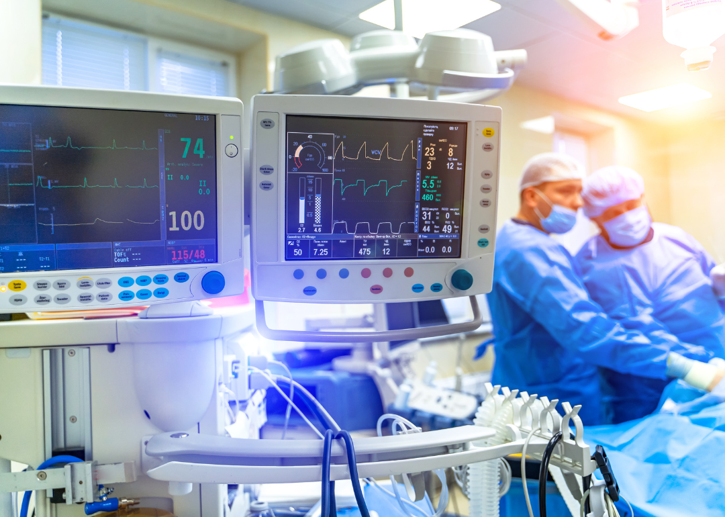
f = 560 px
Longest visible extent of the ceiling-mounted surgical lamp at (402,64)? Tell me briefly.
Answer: I'd say 0.58 m.
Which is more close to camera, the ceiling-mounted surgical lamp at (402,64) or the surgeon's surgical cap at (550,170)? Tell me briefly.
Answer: The ceiling-mounted surgical lamp is closest.
